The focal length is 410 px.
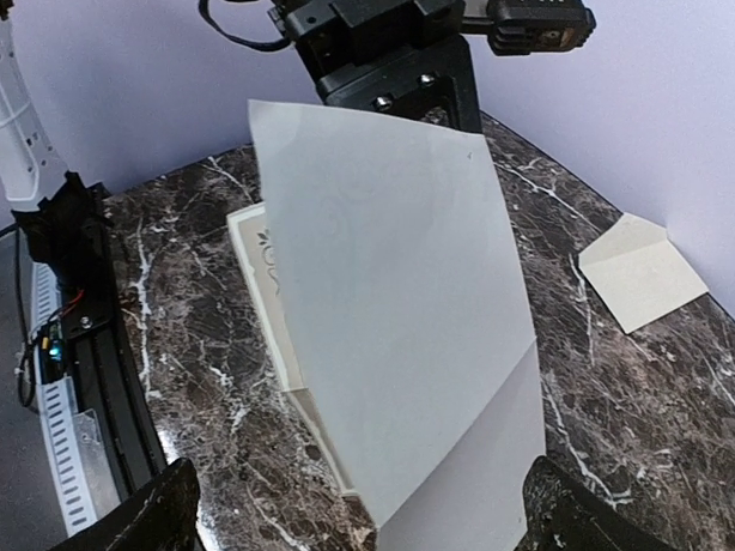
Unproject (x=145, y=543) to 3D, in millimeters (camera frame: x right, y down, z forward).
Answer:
(-45, 55, 63)

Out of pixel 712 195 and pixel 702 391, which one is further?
pixel 712 195

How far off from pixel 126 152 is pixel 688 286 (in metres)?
0.896

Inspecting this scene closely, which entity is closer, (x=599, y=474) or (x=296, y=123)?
(x=296, y=123)

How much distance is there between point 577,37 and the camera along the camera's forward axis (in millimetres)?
168

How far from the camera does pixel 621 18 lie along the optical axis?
45.0cm

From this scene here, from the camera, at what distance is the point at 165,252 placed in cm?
48.5

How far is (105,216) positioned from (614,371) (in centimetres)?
70.9

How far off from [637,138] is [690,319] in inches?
11.22

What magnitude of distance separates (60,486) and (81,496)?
30 mm

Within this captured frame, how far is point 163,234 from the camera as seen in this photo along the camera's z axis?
506 mm

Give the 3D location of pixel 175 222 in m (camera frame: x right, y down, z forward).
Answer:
(-0.264, -0.074, 0.521)

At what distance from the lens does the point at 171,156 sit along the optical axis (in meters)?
0.624

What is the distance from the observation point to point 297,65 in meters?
0.635

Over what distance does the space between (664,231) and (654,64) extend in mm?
260

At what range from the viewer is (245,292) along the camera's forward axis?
45.0 centimetres

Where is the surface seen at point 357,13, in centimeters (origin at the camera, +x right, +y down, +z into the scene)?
(-0.3, -9.5, 12.9)

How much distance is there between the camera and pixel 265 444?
340 mm

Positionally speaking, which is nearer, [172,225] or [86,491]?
[86,491]

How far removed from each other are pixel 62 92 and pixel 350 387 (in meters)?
0.636

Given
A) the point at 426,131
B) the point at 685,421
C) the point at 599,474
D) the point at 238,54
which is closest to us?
the point at 426,131

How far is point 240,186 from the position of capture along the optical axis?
57.2cm

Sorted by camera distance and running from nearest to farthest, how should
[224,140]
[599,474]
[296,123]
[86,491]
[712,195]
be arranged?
[296,123], [86,491], [599,474], [712,195], [224,140]
